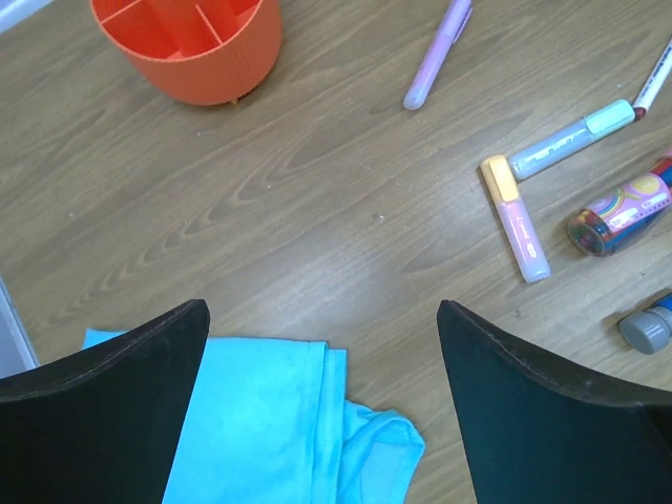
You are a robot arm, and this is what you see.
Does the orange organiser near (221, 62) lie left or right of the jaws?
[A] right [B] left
[B]
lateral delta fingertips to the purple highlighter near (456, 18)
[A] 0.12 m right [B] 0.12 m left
[A]
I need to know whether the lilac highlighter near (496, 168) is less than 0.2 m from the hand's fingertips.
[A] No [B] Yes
[A]
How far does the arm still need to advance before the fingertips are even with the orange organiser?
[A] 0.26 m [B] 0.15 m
[A]
